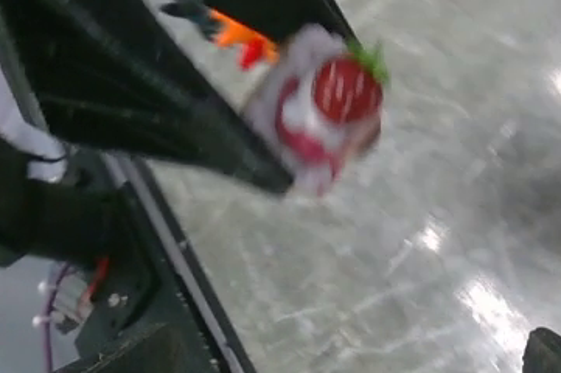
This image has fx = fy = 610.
the small strawberry-topped cream-cake plastic toy at (314, 108) separation from fingertips ... 7 centimeters
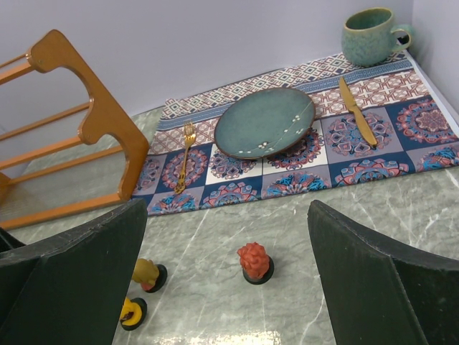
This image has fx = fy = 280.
the mustard-haired figurine at (150, 274) separation from fingertips ... 34 centimeters
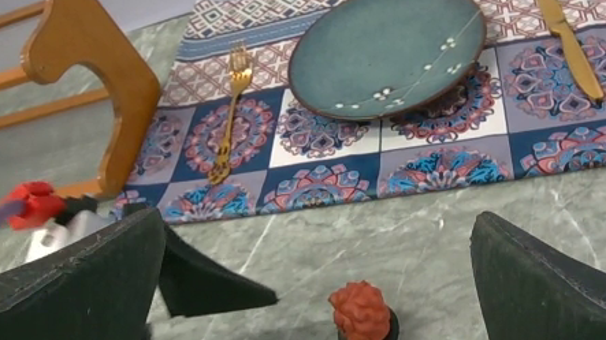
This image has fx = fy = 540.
the red-haired figurine separation from fingertips ... 23 centimeters
